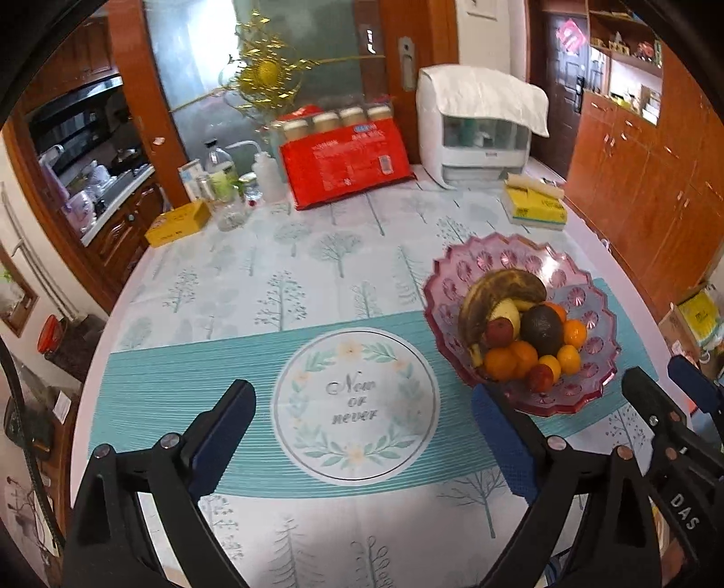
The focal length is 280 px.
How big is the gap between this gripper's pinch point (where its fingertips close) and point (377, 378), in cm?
21.0

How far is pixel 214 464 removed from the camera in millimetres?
71

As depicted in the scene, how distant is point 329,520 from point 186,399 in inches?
10.15

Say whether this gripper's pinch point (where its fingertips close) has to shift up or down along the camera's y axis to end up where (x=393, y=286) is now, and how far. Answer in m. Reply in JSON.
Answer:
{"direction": "up", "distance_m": 0.065}

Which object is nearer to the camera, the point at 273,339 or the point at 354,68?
the point at 273,339

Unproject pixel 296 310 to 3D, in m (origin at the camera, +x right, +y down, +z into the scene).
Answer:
(-0.097, 0.006, 0.414)

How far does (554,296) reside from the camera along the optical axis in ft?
1.130

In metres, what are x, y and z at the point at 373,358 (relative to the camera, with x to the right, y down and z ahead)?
(0.016, 0.066, 0.351)

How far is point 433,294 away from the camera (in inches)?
12.53

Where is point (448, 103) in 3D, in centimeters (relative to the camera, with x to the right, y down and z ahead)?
(16.8, -39.0, 40.9)

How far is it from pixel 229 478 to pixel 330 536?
13.8 cm

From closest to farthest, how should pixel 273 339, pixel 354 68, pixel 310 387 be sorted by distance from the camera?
1. pixel 310 387
2. pixel 273 339
3. pixel 354 68

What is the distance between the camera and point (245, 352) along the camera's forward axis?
1.228 ft

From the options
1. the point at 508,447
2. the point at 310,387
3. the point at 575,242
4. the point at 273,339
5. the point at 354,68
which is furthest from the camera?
the point at 354,68

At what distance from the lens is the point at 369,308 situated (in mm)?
402

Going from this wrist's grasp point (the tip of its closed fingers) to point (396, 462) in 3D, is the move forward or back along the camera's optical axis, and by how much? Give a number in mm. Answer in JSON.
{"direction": "forward", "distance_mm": 135}

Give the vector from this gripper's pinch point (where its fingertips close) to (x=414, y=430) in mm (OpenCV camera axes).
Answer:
(61, 104, 155)

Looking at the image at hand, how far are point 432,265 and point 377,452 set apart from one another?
30.0cm

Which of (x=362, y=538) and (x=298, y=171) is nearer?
(x=362, y=538)

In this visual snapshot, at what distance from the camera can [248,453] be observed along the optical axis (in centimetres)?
28.1

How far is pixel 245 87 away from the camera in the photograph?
1.661 feet

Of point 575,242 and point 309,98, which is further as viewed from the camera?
point 309,98

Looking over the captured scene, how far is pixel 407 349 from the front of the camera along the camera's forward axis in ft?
1.157

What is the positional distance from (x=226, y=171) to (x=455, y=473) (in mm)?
763

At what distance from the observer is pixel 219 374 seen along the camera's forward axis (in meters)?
0.354

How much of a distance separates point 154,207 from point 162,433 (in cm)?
179.9

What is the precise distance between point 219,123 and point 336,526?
0.901 m
